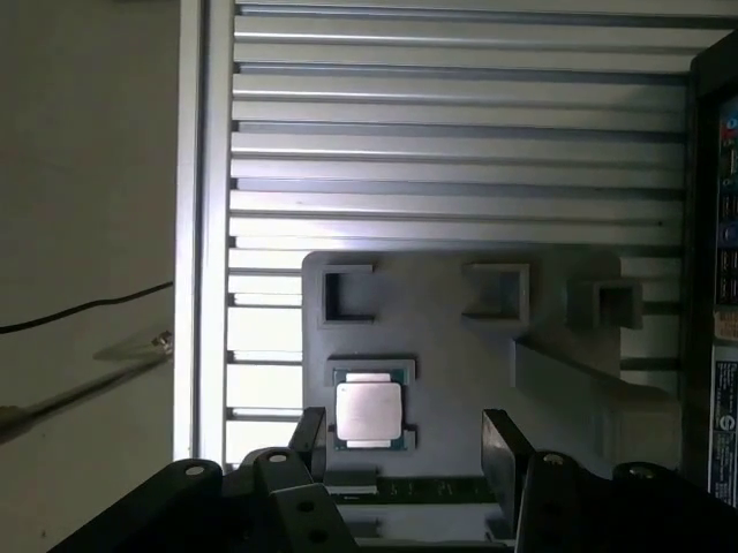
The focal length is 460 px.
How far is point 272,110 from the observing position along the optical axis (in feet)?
1.024

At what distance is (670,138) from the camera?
31.3cm

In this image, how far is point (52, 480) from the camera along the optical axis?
1.158 m

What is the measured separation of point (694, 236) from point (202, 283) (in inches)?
13.21

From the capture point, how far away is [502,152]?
314mm

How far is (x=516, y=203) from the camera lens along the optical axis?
1.031 ft

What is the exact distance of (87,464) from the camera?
3.792 feet

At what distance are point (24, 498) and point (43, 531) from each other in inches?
3.91

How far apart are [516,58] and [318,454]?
29.7 cm

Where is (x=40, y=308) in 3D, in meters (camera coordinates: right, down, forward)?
(-0.828, 0.066, 1.134)

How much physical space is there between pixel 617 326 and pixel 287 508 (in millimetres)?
264

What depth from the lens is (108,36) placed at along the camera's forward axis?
1.126 m

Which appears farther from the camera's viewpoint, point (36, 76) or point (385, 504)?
point (36, 76)

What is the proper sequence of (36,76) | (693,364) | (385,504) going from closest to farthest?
1. (385,504)
2. (693,364)
3. (36,76)

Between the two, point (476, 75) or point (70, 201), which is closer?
point (476, 75)

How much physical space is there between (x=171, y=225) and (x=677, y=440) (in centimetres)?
116.3

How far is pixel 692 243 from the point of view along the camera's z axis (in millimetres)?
304

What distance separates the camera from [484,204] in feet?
1.031

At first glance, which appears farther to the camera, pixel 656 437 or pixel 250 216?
pixel 250 216

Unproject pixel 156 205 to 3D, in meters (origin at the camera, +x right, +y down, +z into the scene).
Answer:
(-0.535, -0.191, 1.135)

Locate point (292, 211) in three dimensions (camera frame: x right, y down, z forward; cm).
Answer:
(-5.4, -4.9, 31.5)

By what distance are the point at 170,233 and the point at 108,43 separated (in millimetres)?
499

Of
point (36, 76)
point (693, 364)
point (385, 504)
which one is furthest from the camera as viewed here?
point (36, 76)
